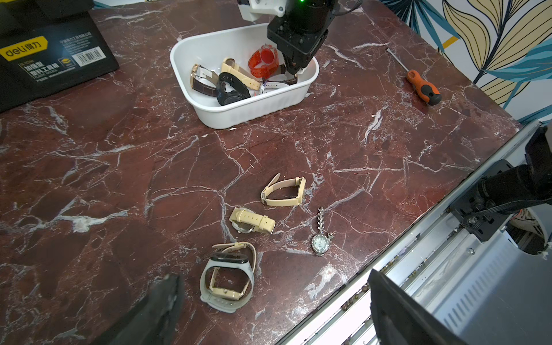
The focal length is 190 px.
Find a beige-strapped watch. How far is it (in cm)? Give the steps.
Pixel: (231, 67)
Edges: (223, 62), (260, 84)
Span in pixels = sqrt((260 - 223)^2 + (84 - 62)^2) = 43 px
True span: about 7.9 cm
Distance from the camera = focal length * true span / span in pixels = 190 * 7.9 / 43 = 34.9 cm
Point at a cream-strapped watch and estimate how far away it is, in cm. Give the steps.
Pixel: (297, 181)
Edges: (280, 206), (284, 180)
Span in pixels = sqrt((284 - 280)^2 + (206 - 180)^2) = 26 px
True span: about 4.1 cm
Distance from the camera = focal length * true span / span in pixels = 190 * 4.1 / 26 = 30.0 cm
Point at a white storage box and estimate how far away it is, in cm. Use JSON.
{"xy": [204, 49], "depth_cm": 36.5}
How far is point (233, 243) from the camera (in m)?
0.275
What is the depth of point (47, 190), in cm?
27.3
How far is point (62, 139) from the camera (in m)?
0.305
